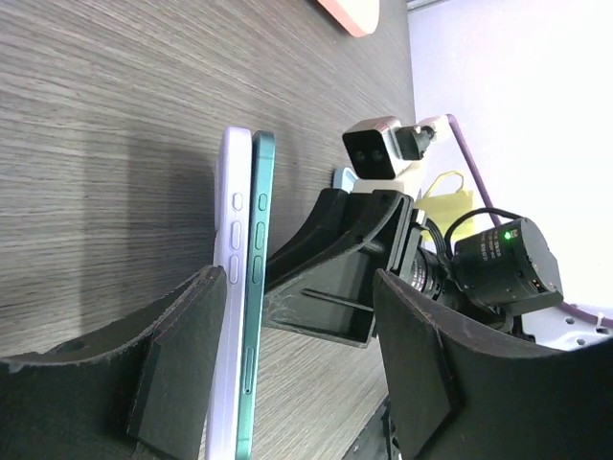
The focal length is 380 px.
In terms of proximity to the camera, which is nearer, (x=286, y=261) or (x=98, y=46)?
(x=98, y=46)

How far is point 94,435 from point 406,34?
35.18 inches

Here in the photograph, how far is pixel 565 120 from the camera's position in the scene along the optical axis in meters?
0.693

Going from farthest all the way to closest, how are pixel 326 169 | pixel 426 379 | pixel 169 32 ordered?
pixel 326 169
pixel 169 32
pixel 426 379

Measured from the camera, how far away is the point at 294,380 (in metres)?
0.297

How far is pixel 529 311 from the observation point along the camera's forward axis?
0.946ft

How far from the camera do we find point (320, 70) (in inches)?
15.05

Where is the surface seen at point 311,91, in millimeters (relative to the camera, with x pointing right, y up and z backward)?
(4, 135, -361)

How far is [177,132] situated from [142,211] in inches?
2.03

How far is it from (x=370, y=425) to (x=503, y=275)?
0.873 ft

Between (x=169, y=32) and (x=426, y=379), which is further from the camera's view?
(x=169, y=32)

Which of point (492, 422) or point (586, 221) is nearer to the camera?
point (492, 422)

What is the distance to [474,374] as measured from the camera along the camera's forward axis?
0.208 feet

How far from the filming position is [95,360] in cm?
5.8

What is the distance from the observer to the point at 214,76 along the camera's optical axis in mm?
238

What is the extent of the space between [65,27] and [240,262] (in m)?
0.124

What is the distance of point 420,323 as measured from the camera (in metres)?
0.091

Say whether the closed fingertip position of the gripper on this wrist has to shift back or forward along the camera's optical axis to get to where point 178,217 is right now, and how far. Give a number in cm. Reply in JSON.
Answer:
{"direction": "forward", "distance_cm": 5.5}

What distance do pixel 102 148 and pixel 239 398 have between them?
12.4 centimetres

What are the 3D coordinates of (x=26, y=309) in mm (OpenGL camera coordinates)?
(-103, -28, -136)

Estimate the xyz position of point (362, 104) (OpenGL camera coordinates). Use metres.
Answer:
(0.072, 0.167, -0.492)

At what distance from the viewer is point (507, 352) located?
0.220 ft

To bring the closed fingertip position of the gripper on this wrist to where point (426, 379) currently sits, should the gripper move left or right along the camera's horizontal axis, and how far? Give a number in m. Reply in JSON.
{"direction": "right", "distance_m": 0.031}

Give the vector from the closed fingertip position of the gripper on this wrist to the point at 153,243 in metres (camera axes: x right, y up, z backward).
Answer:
(-0.074, 0.012, -0.039)

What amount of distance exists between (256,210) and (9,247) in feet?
0.293

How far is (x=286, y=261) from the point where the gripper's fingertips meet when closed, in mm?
94

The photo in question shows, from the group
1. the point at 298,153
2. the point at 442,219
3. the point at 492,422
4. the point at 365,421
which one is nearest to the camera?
the point at 492,422
